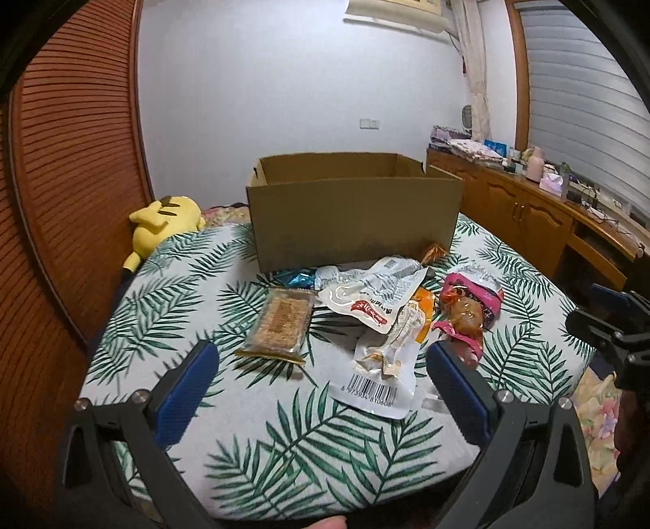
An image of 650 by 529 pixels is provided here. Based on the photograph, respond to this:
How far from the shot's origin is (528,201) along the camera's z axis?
1048mm

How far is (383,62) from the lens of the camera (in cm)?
151.5

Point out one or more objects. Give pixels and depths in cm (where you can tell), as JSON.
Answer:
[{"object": "pink-wrapped snack", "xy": [466, 313], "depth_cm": 21.5}, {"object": "open cardboard box", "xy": [353, 219], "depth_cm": 31.5}, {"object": "barcoded white packet", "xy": [380, 378], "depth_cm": 18.8}, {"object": "leaf-print bed cover", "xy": [284, 447], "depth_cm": 14.8}, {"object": "clear-wrapped grain bar", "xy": [280, 321]}, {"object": "yellow plush toy", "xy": [162, 221], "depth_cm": 79.9}]

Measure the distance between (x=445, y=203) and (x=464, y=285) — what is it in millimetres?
134

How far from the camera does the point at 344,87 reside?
5.316 ft

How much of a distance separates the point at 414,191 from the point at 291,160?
276 mm

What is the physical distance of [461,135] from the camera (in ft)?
5.503

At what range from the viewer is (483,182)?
1416mm

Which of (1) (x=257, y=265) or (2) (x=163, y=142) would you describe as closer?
(1) (x=257, y=265)

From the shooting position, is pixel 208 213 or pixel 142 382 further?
pixel 208 213

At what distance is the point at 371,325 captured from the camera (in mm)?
211

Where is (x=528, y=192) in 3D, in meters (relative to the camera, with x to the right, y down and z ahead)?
(1.200, -0.453, 1.034)

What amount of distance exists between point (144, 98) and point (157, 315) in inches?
86.49

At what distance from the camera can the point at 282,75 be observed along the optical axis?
148.3 centimetres

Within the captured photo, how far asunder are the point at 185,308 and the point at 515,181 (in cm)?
170.1

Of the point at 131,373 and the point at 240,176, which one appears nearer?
the point at 131,373

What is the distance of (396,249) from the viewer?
35.9cm

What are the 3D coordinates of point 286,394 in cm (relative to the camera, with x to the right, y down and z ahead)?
(-3.1, 10.3, 18.9)
